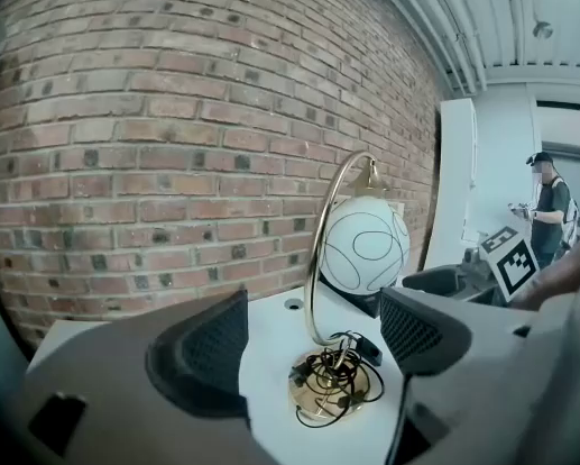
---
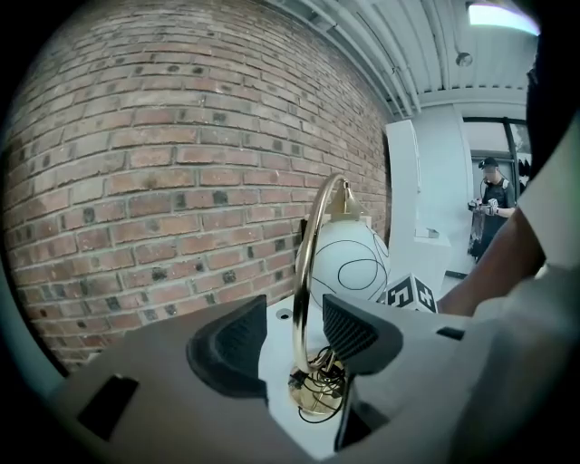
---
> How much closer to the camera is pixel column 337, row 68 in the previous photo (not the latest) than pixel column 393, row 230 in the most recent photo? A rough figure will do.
73 cm.
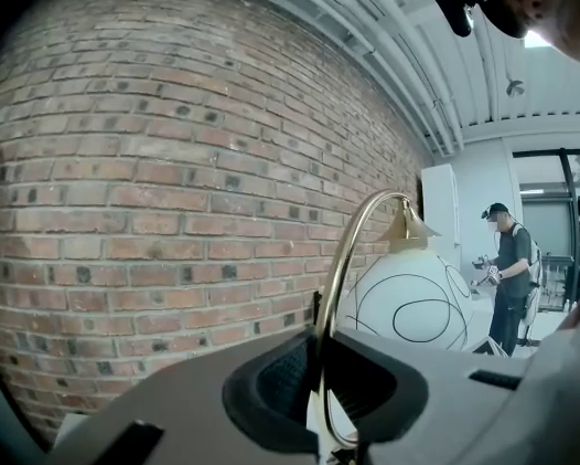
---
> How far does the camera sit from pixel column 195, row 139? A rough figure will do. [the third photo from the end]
33 cm.
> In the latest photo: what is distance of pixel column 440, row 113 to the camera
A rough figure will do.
106 cm.
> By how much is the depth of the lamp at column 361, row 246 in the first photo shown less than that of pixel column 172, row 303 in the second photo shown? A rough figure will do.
11 cm.
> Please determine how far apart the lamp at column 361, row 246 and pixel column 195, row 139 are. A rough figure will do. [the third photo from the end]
40 cm.
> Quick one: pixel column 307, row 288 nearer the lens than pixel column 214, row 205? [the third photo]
No.
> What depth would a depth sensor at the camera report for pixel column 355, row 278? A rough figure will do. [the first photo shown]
18 cm.
